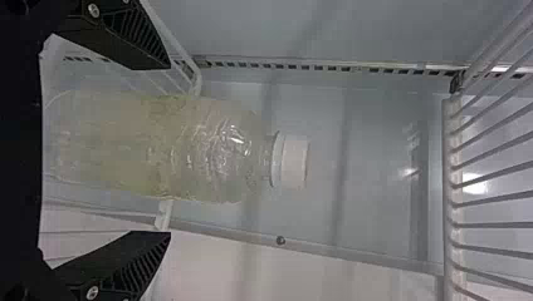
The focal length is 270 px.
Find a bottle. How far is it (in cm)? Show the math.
Position in the image: (179, 147)
Endpoints: (171, 196), (180, 95)
Size in pixels = sqrt((180 - 171)^2 + (196 - 95)^2) = 101 px
Actual size ≈ 5.5 cm
Distance from the camera = focal length * actual size / size in pixels = 270 * 5.5 / 101 = 14.7 cm
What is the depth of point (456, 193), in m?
0.24
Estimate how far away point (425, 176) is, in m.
0.28
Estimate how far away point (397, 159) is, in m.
0.29
